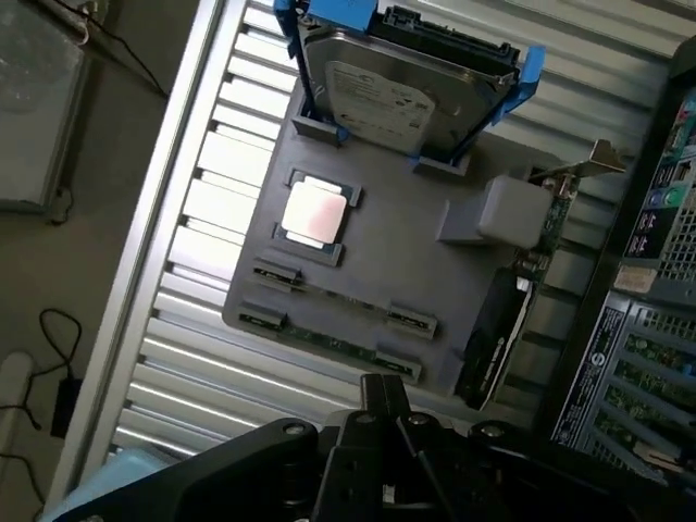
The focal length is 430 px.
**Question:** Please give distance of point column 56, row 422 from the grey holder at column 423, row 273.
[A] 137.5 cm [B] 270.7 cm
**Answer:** A

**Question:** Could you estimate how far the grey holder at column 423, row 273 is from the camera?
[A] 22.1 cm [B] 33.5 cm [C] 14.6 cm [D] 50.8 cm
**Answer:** B

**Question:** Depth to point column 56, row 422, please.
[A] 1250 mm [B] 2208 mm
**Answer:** A

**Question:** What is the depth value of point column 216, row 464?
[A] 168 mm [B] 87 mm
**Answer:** B

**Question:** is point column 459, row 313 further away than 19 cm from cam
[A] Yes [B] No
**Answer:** A

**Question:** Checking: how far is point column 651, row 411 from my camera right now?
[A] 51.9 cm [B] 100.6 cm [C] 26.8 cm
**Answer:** C

